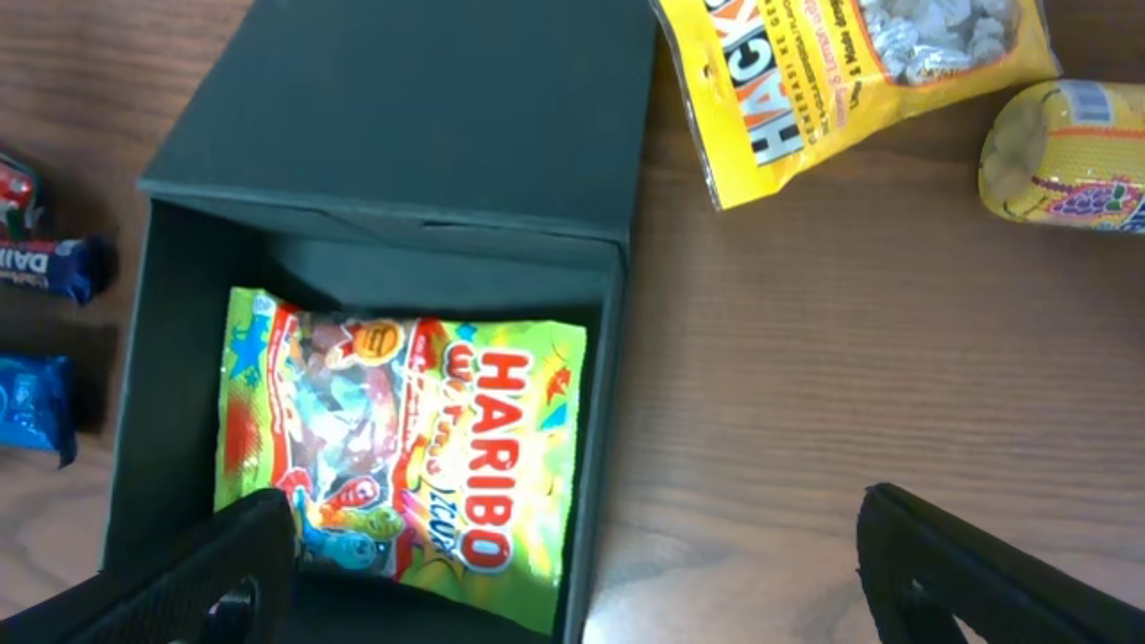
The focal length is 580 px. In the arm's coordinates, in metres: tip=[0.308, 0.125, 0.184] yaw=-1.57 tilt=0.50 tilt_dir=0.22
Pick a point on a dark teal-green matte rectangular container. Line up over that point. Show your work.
Dark teal-green matte rectangular container: pixel (430, 108)
Going straight down, the gripper lands at: (614, 418)
Error right in the picture ≈ -0.076 m
Error up in the picture ≈ 0.133 m
Picture right, in the arm's axes = (cos(yaw), sin(yaw)) = (cos(-1.57), sin(-1.57)) = (0.001, -1.000)
Picture up, in the arm's axes = (-sin(yaw), cos(yaw)) = (1.000, 0.001)
Move = error right × picture right + error up × picture up = -0.076 × (0.001, -1.000) + 0.133 × (1.000, 0.001) = (0.133, 0.076) m
Target = tip + move = (0.308, 0.125) + (0.133, 0.076) = (0.441, 0.201) m
Length of the move = √(0.133² + 0.076²) = 0.153 m
Already lined up (within 0.02 m)? 0.153 ≥ 0.02, so no
